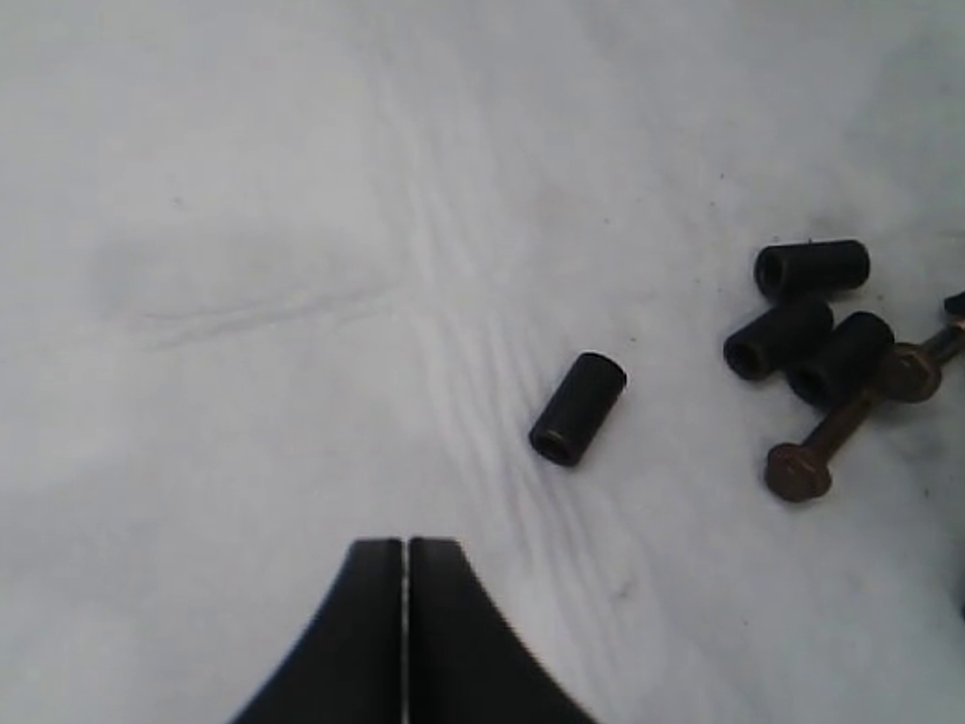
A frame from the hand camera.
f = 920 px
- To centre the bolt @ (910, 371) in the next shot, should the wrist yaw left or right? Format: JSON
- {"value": "right"}
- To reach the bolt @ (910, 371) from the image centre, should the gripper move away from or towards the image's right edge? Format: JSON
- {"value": "towards"}
